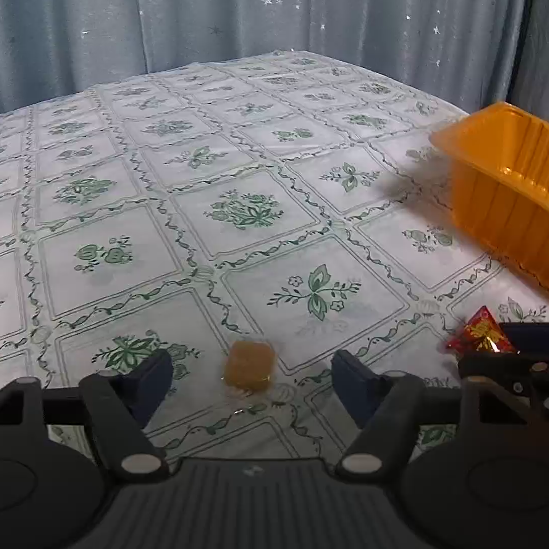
floral tablecloth position in the image: [110, 188]
packet in frame: True
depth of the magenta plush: No magenta plush in this image
grip width for the small brown candy: 0.9 in
range to the tray: 7.5 in
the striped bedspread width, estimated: Not in view
